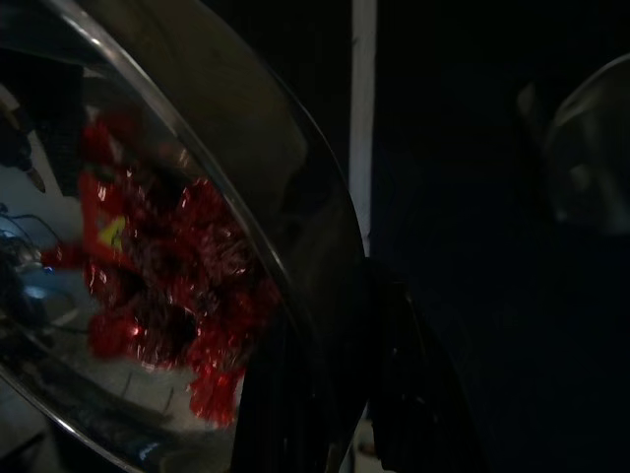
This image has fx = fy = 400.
additional distance the spot at (8, 211) beyond the spot at (323, 368)	108 mm.
the spot at (36, 322) camera depth	204 mm.
lens-to-spot at (329, 393) distance	70 mm.
the spot at (160, 357) distance from lens	174 mm.
lens-to-spot at (73, 232) distance	177 mm.
distance the spot at (36, 322) to the spot at (323, 368)	202 mm.
the spot at (279, 358) camera range	67 mm.
